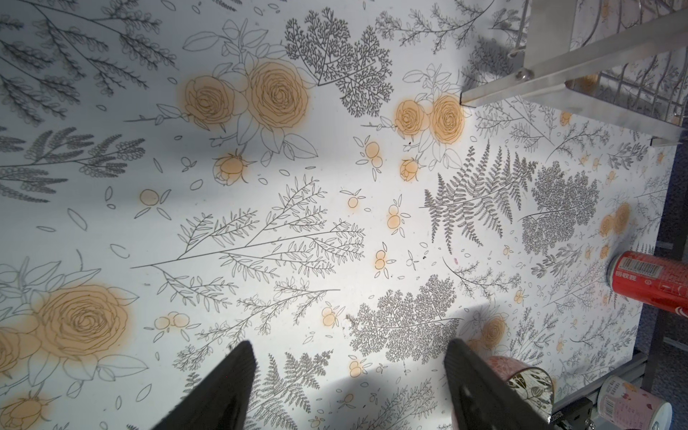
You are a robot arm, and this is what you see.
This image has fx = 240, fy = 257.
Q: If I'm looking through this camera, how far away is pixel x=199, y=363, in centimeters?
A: Maybe 16.9 centimeters.
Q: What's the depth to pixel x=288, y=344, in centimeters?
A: Somewhere near 19.2 centimeters.
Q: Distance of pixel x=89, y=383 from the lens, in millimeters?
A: 147 millimeters from the camera.
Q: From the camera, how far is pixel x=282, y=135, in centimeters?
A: 16.7 centimeters.
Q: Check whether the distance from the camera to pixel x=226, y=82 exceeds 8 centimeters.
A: yes
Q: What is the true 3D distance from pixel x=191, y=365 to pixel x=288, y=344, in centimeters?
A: Looks like 6.6 centimeters.
